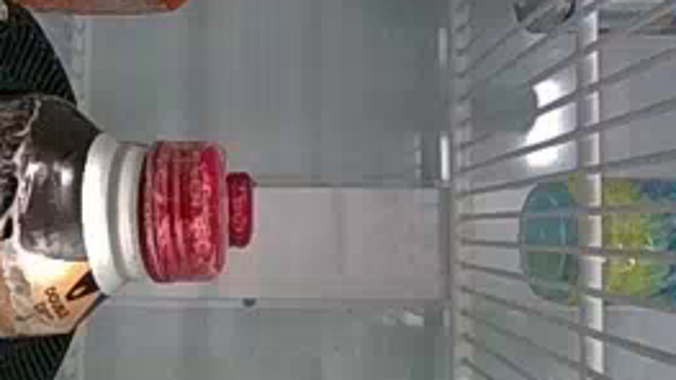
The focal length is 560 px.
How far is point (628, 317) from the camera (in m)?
0.426
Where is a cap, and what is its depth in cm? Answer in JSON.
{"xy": [191, 209], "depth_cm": 14.1}
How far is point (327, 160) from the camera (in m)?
0.428
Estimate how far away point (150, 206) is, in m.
0.141
